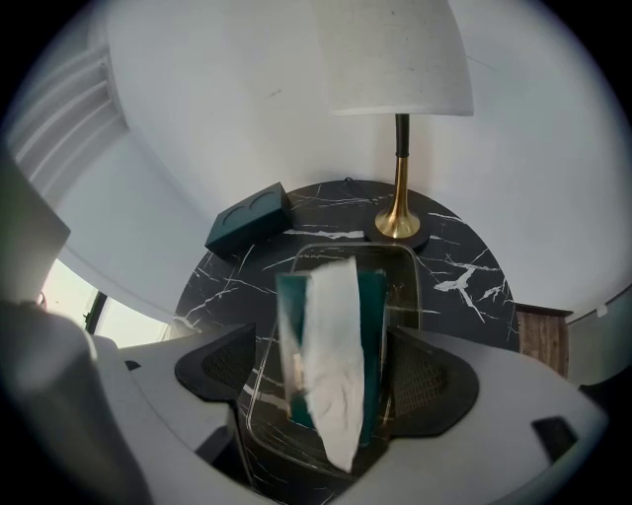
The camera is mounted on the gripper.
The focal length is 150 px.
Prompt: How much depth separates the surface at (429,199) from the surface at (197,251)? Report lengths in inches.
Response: approximately 35.9 in

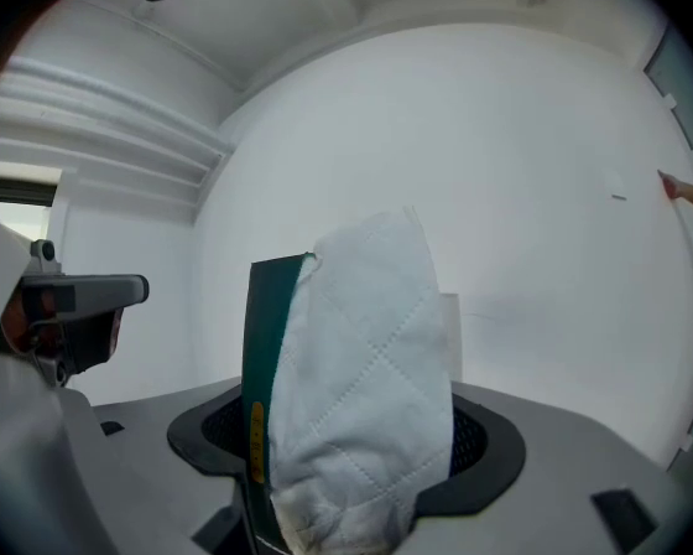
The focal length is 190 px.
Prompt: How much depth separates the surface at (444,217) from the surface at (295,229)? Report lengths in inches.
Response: approximately 8.9 in

